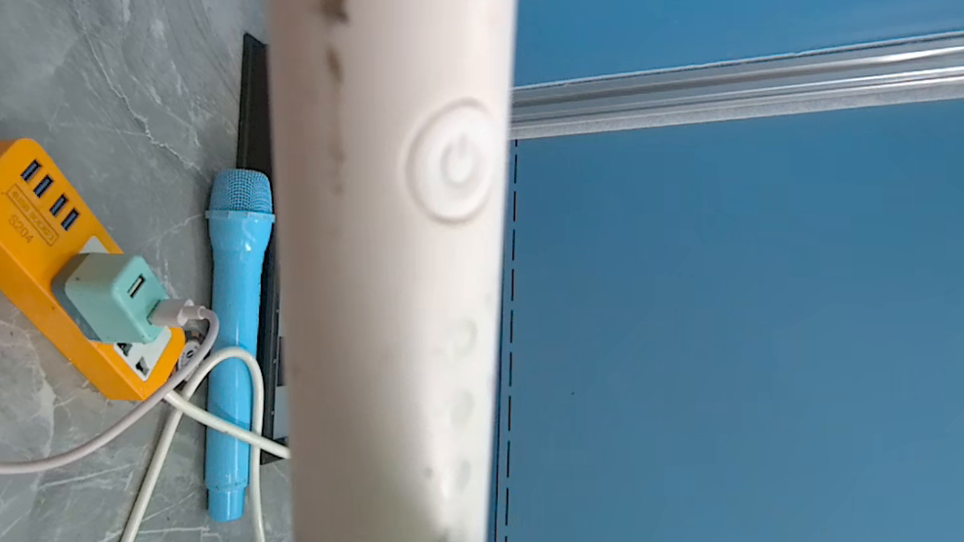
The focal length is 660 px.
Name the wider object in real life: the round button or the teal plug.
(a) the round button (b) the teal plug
b

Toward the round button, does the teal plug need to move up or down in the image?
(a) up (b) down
a

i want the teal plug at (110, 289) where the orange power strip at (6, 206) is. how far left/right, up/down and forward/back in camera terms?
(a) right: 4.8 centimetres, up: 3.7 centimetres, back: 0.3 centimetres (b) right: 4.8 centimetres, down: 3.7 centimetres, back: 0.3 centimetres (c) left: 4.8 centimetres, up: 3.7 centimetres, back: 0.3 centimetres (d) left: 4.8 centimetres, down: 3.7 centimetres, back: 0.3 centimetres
c

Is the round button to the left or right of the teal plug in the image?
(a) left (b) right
b

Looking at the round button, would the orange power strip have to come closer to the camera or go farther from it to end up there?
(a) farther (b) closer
b

